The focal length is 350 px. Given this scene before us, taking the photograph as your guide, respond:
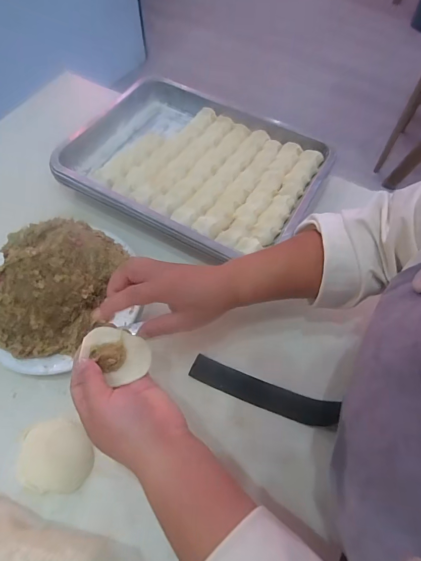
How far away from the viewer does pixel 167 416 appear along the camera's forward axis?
0.940 ft

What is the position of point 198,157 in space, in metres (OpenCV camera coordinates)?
(-0.020, -0.198, 0.558)

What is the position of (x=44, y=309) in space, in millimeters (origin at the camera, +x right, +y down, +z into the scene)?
(-208, 36, 434)

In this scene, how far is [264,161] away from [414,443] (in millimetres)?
462

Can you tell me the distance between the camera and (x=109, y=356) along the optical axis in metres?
0.322

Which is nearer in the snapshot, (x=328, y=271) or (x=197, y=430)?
(x=328, y=271)

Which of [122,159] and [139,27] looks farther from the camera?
[139,27]

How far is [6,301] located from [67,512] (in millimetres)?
239

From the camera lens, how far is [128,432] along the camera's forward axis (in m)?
0.272

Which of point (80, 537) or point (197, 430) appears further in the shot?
point (197, 430)

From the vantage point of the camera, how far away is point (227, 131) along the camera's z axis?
0.581m

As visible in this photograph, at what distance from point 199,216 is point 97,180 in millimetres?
169

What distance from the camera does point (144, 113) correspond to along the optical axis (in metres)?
0.629

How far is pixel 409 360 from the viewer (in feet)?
0.715

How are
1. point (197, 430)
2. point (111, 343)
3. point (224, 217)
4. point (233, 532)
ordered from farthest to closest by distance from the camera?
1. point (224, 217)
2. point (197, 430)
3. point (111, 343)
4. point (233, 532)

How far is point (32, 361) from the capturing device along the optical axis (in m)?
0.422

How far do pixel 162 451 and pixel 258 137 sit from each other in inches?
19.58

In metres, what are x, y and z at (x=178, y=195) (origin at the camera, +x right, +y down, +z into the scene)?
(-0.047, -0.126, 0.517)

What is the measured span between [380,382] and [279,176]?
0.386 meters

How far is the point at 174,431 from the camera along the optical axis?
0.279m

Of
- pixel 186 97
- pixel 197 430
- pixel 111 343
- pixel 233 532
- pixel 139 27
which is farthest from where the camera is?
pixel 139 27

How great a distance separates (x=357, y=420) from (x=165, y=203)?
37.6cm

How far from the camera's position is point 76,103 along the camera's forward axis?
27.20 inches
